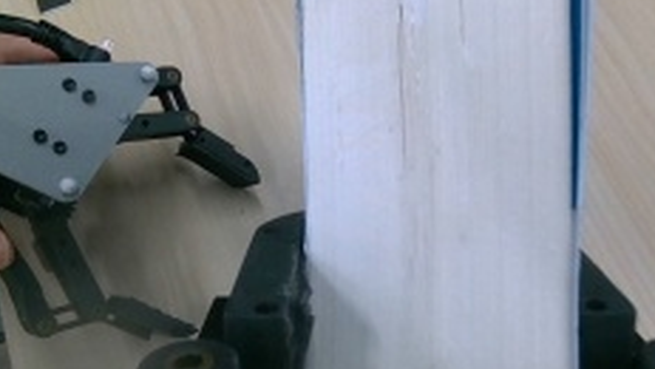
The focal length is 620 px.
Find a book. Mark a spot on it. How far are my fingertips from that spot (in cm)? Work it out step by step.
Where the fingertips would meet: at (396, 273), depth ≈ 11.2 cm
Book: at (438, 214), depth ≈ 7.8 cm
Ahead = object depth − fingertip depth = 7.8 − 11.2 = -3.4 cm
Right of the fingertips ≈ 0.3 cm
Down from the fingertips ≈ -1.0 cm
Straight-line distance = √(ahead² + right² + down²) = √((-3.4)² + 0.3² + (-1.0)²) = 3.6 cm
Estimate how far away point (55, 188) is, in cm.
21.1
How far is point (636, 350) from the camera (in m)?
0.08
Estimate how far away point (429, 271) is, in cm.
7.8
